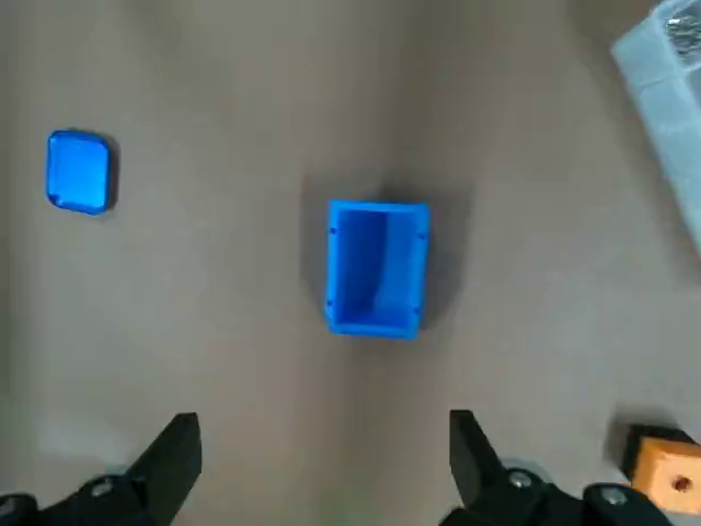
jaws-to-blue box @ (378, 240) translation: 4.2 centimetres right, 3.9 centimetres up, 41.9 centimetres forward
side offset from the fingertips to the screw @ (611, 495): 6.3 centimetres right
